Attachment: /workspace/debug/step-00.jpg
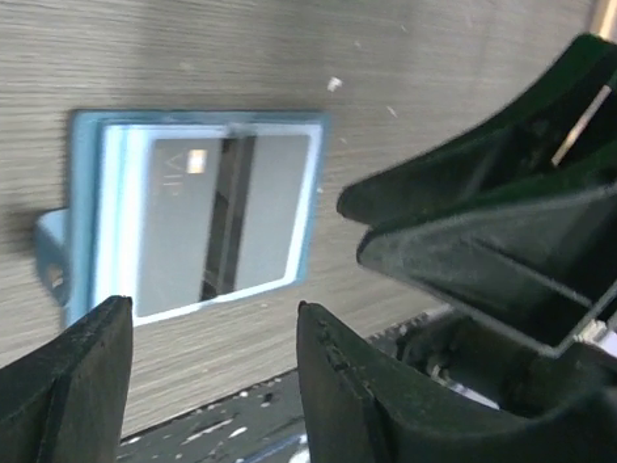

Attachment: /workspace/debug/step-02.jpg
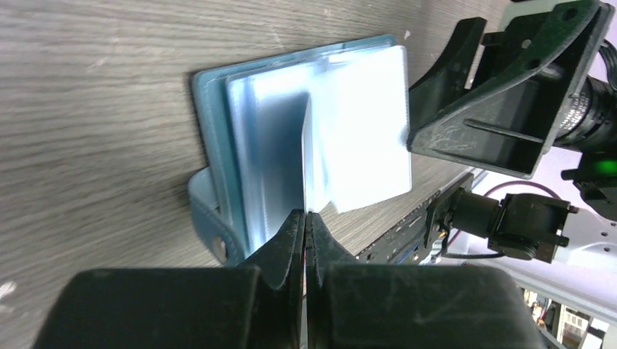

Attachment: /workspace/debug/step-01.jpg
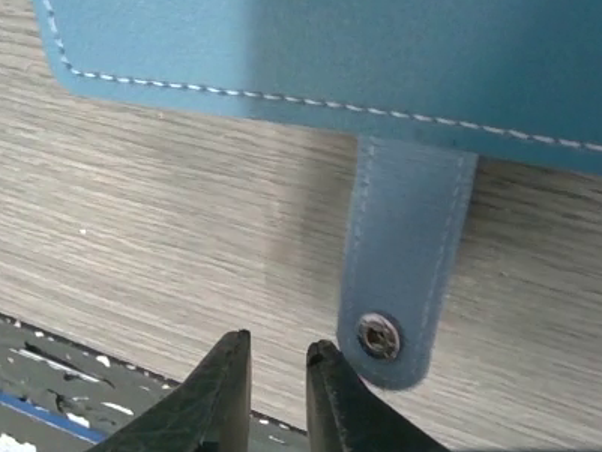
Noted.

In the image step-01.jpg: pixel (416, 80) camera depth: 0.08 meters
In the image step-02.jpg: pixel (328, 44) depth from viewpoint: 0.18 meters
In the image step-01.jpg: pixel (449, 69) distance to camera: 0.08 meters
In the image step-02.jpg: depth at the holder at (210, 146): 0.13 meters
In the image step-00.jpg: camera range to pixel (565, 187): 0.20 meters
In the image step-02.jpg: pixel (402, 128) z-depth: 0.18 meters
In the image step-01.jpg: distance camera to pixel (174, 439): 0.08 meters
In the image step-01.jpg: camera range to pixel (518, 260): 0.12 meters
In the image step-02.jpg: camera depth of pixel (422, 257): 0.46 meters
